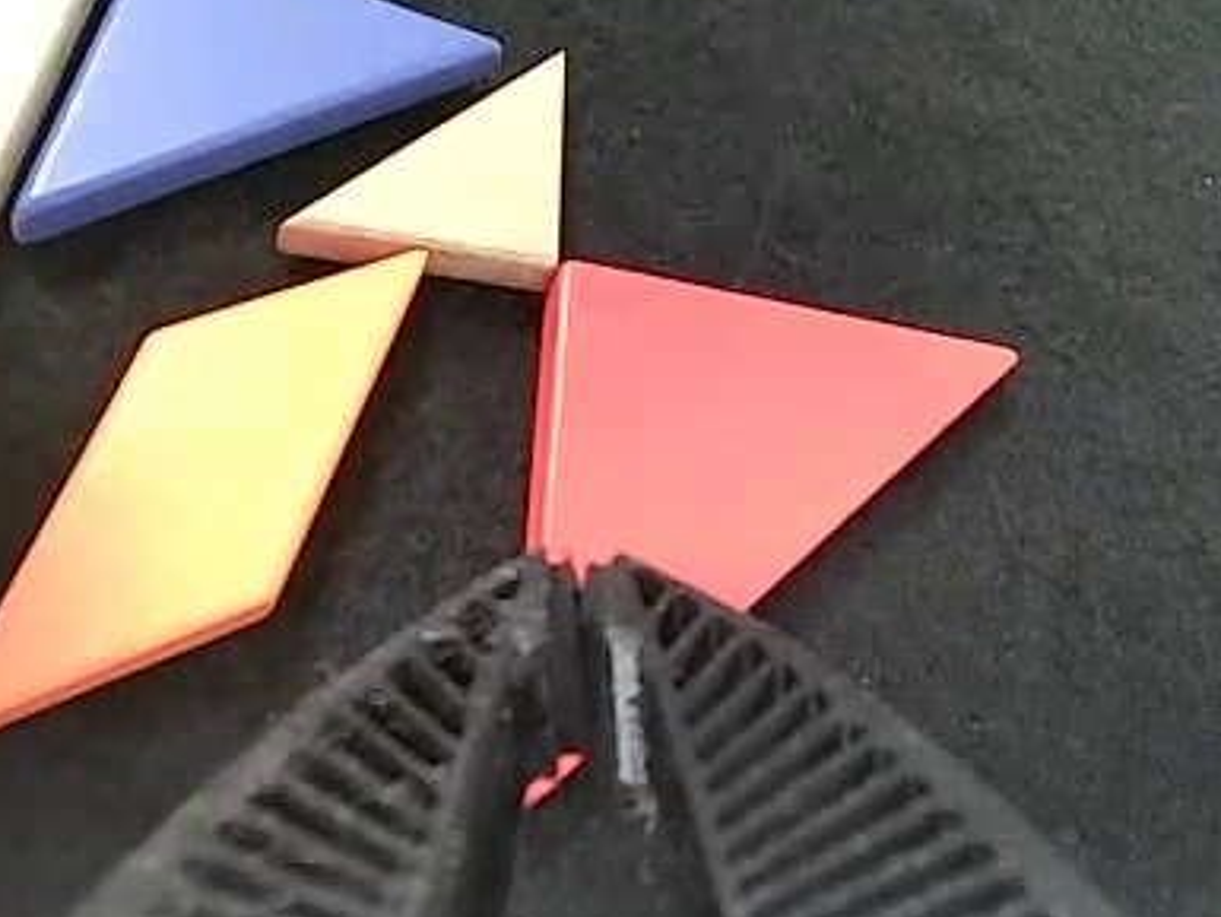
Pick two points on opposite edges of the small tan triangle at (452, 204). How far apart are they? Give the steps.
Actual span ≈ 2.1 cm
Edge pixels: (413, 140), (501, 283)
Span in the image = √((501 - 413)² + (283 - 140)²) = 168 px
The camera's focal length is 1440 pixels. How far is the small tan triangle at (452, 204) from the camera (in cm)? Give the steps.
Distance from the camera = focal length × actual span / span in the image = 1440 × 2.1 / 168 = 18.0 cm
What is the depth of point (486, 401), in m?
0.178
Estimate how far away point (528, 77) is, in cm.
19.3
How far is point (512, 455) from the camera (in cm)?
17.6
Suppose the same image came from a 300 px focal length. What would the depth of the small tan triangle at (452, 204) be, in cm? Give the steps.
Distance from the camera = focal length × actual span / span in the image = 300 × 2.1 / 168 = 3.8 cm
